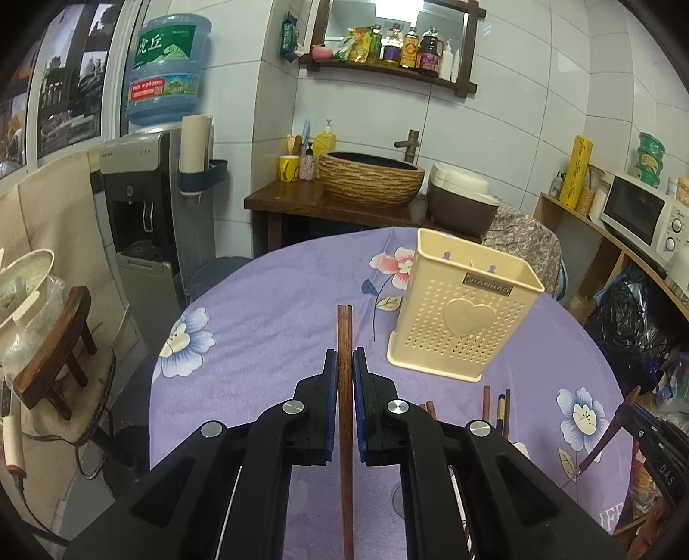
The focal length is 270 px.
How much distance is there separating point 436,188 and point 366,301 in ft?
1.681

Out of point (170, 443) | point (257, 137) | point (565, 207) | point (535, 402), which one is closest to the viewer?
point (170, 443)

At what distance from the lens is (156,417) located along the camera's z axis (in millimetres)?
202

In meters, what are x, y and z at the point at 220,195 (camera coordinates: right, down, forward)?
(-0.454, -0.339, 0.847)

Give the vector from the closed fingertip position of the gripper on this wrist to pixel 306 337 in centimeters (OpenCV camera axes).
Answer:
(-4.9, 2.7, 19.9)

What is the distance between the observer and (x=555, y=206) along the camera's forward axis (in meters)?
1.018

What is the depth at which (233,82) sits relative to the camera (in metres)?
0.610

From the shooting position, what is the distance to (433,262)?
22.9 centimetres

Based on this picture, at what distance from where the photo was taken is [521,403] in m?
0.271

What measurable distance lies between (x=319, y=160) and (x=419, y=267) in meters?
0.734

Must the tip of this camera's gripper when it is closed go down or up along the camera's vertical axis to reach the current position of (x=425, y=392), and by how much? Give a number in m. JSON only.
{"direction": "down", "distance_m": 0.086}

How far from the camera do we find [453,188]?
2.225 ft

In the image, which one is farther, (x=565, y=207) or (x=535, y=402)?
(x=565, y=207)

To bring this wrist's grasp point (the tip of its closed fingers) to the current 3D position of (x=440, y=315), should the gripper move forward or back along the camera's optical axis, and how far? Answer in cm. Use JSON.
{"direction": "forward", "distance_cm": 12.8}

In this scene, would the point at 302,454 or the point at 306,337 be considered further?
the point at 306,337

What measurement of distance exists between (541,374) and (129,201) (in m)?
1.099

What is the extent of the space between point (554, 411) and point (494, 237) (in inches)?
26.34

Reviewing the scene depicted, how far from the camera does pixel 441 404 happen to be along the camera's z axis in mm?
271

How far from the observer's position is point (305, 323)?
0.350 meters

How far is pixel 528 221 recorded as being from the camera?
71.4 centimetres

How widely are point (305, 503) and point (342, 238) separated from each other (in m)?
0.503

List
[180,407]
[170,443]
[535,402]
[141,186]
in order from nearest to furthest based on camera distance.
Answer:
[170,443] → [180,407] → [535,402] → [141,186]

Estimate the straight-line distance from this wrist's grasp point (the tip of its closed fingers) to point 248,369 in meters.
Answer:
0.192

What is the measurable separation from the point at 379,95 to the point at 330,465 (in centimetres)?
123.7

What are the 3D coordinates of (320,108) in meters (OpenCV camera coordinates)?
(-0.109, -0.799, 0.973)

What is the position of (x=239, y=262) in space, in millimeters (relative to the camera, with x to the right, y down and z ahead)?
(-395, -100, 932)
